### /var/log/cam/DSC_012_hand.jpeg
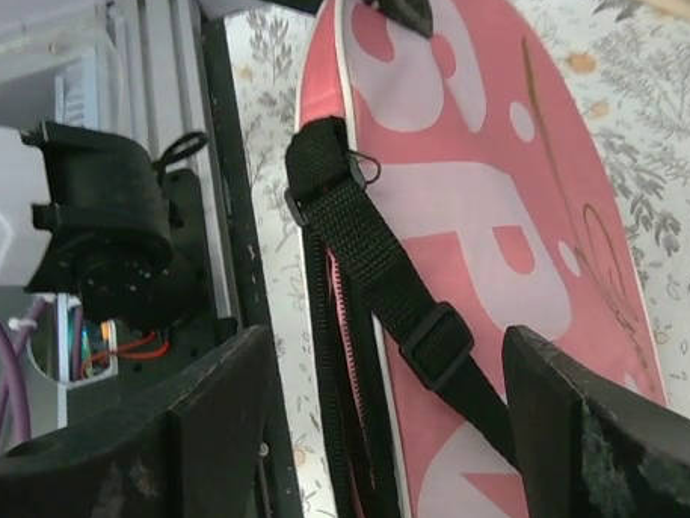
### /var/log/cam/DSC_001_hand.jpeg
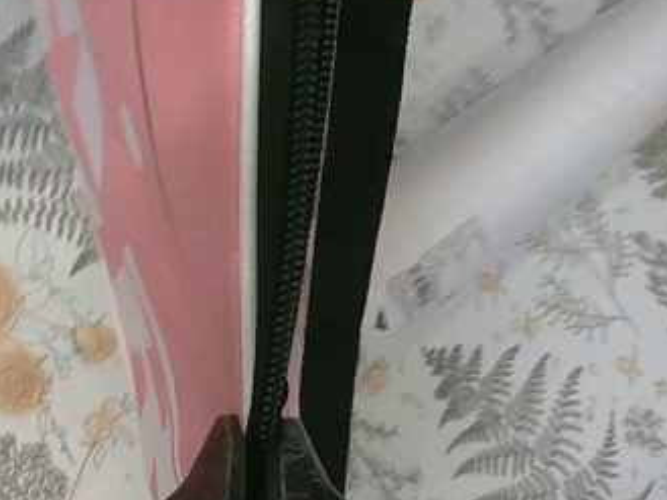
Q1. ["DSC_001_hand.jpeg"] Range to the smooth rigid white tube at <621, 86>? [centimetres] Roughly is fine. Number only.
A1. 39

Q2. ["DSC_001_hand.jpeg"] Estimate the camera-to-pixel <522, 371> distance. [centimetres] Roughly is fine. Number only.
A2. 41

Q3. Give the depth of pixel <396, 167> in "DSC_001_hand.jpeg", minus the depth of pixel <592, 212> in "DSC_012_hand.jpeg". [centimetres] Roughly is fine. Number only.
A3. 6

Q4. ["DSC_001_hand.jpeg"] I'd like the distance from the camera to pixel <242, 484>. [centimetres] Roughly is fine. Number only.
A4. 11

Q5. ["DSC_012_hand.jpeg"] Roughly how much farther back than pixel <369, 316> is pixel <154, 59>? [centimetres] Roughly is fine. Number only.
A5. 35

